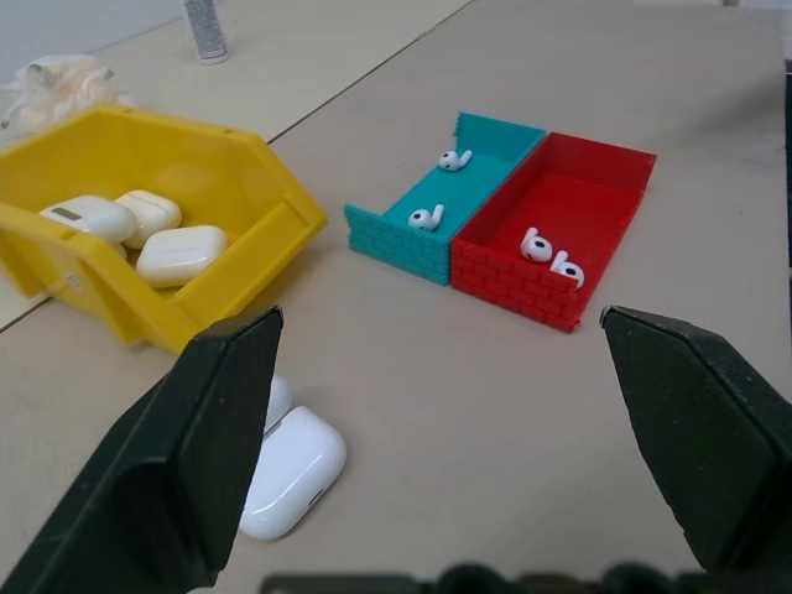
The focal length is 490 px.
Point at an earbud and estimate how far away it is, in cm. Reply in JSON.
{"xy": [535, 246], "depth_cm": 27.5}
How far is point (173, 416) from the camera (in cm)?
6.3
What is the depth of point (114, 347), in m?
0.26
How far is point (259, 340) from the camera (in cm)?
8.6
